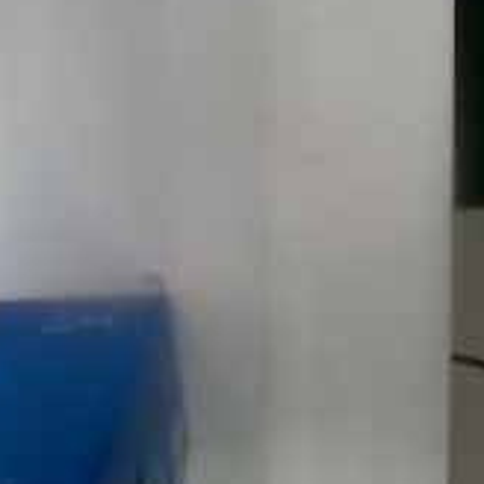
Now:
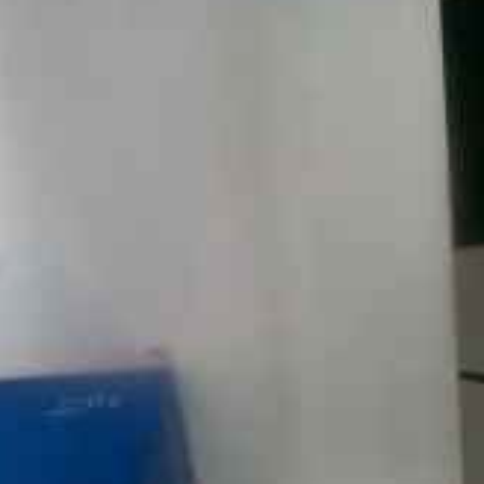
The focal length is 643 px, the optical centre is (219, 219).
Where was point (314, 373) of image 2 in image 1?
[307, 306]
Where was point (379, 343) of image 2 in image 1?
[374, 278]
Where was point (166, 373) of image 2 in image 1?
[160, 300]
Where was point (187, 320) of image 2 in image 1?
[183, 246]
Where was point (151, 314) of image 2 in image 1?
[148, 239]
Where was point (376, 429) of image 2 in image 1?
[366, 365]
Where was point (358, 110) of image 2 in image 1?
[366, 37]
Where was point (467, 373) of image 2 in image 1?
[452, 353]
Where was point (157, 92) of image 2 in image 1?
[165, 10]
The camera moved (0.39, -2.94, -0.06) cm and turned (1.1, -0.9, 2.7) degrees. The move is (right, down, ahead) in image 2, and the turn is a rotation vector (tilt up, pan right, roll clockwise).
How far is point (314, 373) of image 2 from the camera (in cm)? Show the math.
Match in image 1: (307, 306)
Lens distortion: small
Corrected for the turn = (307, 306) rotated by (-1.1, 0.9, -2.7) degrees = (322, 314)
Shift in y = 314 − 373 = -59 px
Pixels from centre = 314 − 219 = 95 px
Depth = (focal length × move down − pixels from centre × move ahead) ÷ shift = (643 × (-2.94) − 95 × (-0.06)) ÷ (-59) = (-1890.42 − (-5.7)) ÷ (-59) = -1884.72 ÷ (-59) = 31.9 cm
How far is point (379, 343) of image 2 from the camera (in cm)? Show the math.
Match in image 1: (374, 278)
Lens distortion: small
Corrected for the turn = (374, 278) rotated by (-1.1, 0.9, -2.7) degrees = (388, 283)
Shift in y = 283 − 343 = -60 px
Pixels from centre = 283 − 219 = 64 px
Depth = (focal length × move down − pixels from centre × move ahead) ÷ shift = (643 × (-2.94) − 64 × (-0.06)) ÷ (-60) = (-1890.42 − (-3.84)) ÷ (-60) = -1886.58 ÷ (-60) = 31.4 cm
